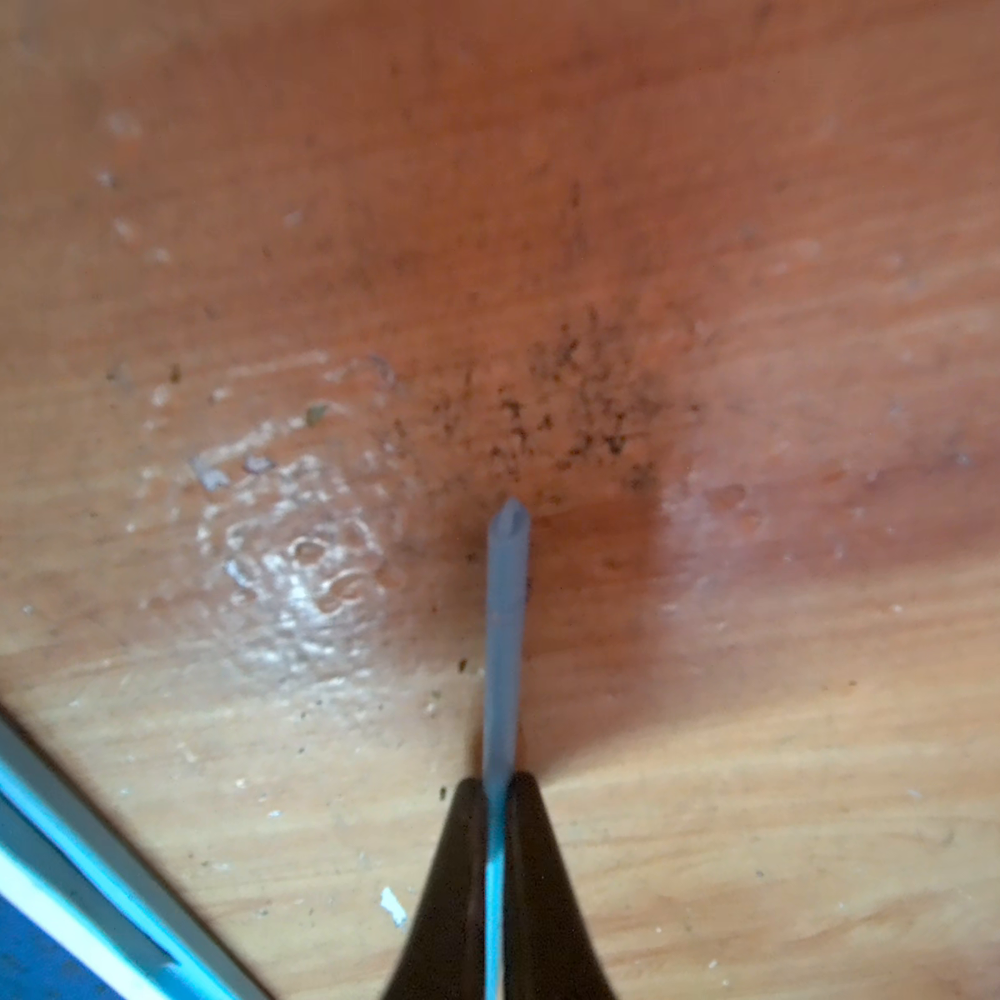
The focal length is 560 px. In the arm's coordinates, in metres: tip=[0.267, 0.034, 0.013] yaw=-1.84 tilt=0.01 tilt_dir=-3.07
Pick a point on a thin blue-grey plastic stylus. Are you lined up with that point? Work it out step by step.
Thin blue-grey plastic stylus: at (507, 607)
Spot straight below the gripper: (504, 792)
Gap right in the image ≈ 0.000 m
Gap up in the image ≈ 0.039 m
Image right, in the arm's axes = (cos(yaw), sin(yaw)) = (cos(-1.84), sin(-1.84)) = (-0.266, -0.964)
Image up, in the arm's axes = (-sin(yaw), cos(yaw)) = (0.964, -0.266)
Move = gap right · image right + gap up · image up = 0.000 · (-0.266, -0.964) + 0.039 · (0.964, -0.266) = (0.038, -0.010) m
New position = tip + move = (0.267, 0.034) + (0.038, -0.010) = (0.305, 0.024) m
Distance to move = √(0.038² + (-0.010)²) = 0.039 m
Lined up (within 0.02 m)? 0.039 ≥ 0.02, so no
